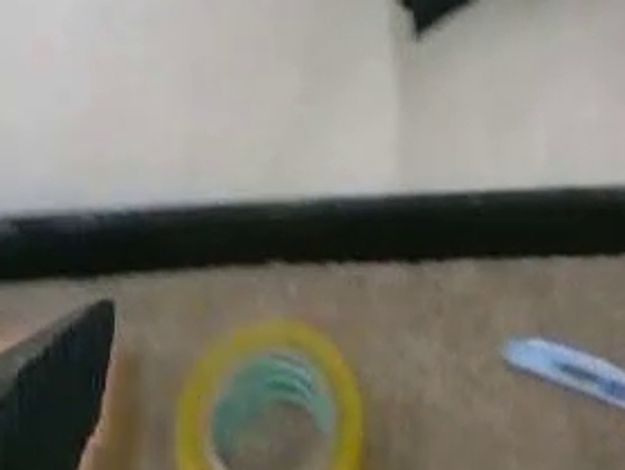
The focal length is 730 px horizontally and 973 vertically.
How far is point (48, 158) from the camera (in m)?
0.514
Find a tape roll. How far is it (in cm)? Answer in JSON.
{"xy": [275, 367], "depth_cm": 49.7}
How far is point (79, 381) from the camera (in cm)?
11.4
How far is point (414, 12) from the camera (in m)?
0.370
